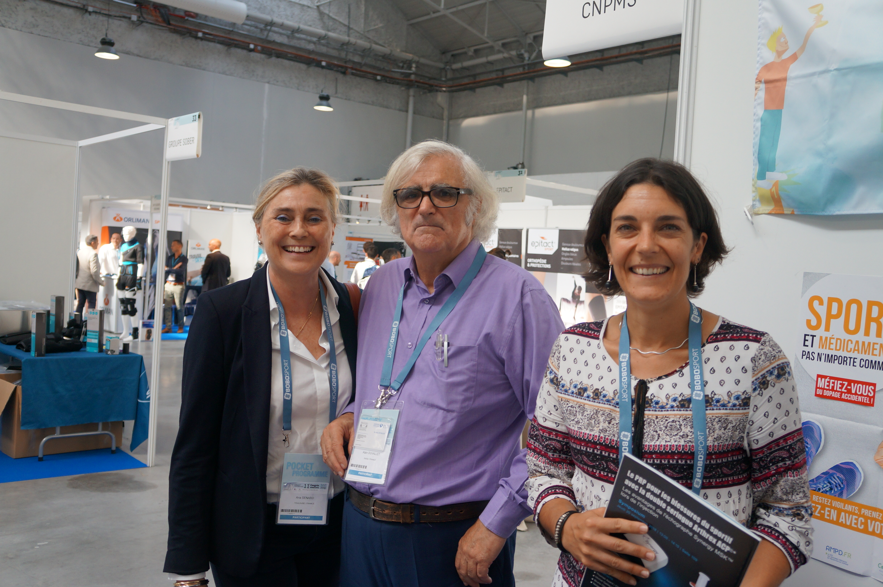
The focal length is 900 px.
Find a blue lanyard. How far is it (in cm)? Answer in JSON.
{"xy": [694, 388], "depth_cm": 174.7}
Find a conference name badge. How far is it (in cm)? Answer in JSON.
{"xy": [373, 443], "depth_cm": 222.7}
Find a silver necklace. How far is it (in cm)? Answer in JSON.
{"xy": [654, 352], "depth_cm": 182.4}
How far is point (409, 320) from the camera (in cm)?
238.3
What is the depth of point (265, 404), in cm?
225.5
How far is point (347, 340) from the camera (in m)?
2.472
